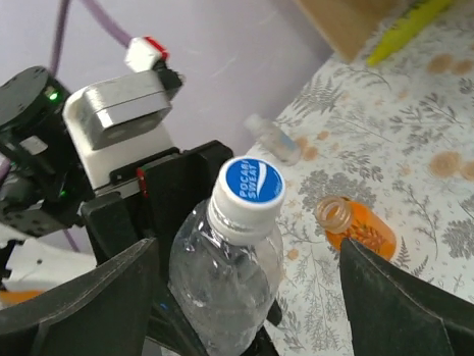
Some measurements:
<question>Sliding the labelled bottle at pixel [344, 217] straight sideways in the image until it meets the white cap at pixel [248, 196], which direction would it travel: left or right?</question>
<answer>left</answer>
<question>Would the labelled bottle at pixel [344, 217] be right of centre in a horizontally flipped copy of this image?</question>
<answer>no</answer>
